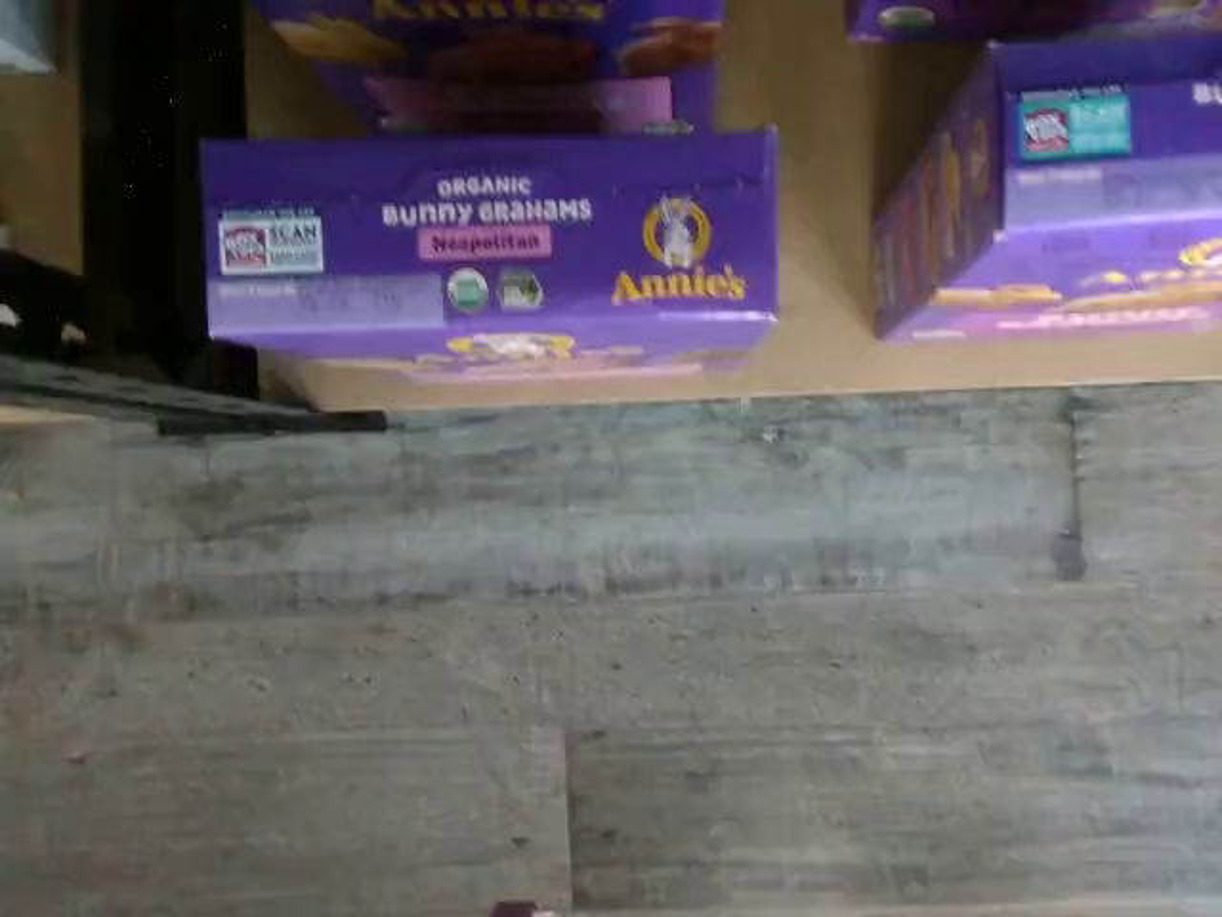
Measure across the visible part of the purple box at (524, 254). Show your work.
Physical span ≈ 13.5 cm
Endpoints: (206, 261), (777, 250)
Span in pixels = √((777 - 206)² + (261 - 250)²) = 571 px
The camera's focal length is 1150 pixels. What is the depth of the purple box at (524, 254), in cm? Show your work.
Depth = focal length · physical span / span in pixels = 1150 · 13.5 / 571 = 27.2 cm
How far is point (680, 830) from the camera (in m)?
0.535
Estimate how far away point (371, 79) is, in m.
0.388
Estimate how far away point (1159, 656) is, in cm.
52.1
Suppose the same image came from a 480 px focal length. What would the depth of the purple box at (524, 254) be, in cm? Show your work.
Depth = focal length · physical span / span in pixels = 480 · 13.5 / 571 = 11.3 cm
